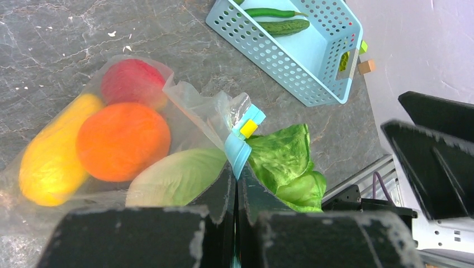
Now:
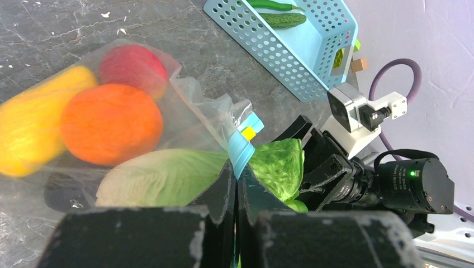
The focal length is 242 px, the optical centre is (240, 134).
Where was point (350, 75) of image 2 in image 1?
[358, 77]
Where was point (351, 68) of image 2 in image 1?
[358, 71]
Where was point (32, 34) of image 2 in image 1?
[45, 57]
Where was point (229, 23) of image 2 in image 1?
[231, 34]
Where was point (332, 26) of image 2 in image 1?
[337, 30]
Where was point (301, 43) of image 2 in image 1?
[305, 48]
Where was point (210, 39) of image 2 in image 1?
[213, 51]
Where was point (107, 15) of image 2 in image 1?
[113, 34]
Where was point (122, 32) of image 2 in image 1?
[127, 49]
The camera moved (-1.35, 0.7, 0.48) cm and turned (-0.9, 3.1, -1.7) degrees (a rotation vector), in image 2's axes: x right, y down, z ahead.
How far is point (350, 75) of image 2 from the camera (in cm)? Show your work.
Match in image 1: (358, 77)
Lens distortion: small
Without the rotation = (358, 77) rotated by (0.9, -3.1, 1.7) degrees = (344, 78)
Shift in x = 344 - 350 = -6 px, too small to triangulate
Estimated depth ≈ 65.5 cm
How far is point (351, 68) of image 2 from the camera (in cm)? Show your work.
Match in image 1: (358, 71)
Lens distortion: small
Without the rotation = (358, 71) rotated by (0.9, -3.1, 1.7) degrees = (344, 72)
Shift in x = 344 - 351 = -7 px, too small to triangulate
Estimated depth ≈ 65.8 cm
